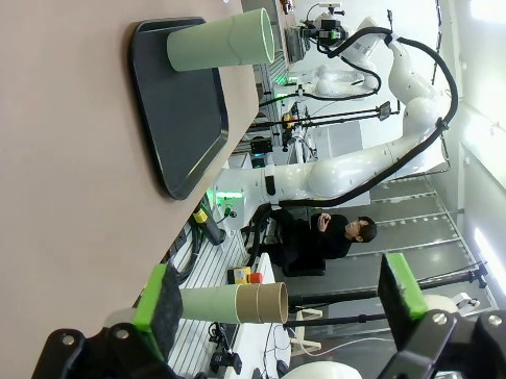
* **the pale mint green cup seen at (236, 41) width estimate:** 68 millimeters
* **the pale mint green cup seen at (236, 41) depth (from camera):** 537 millimeters
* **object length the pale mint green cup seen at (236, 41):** 168 millimeters
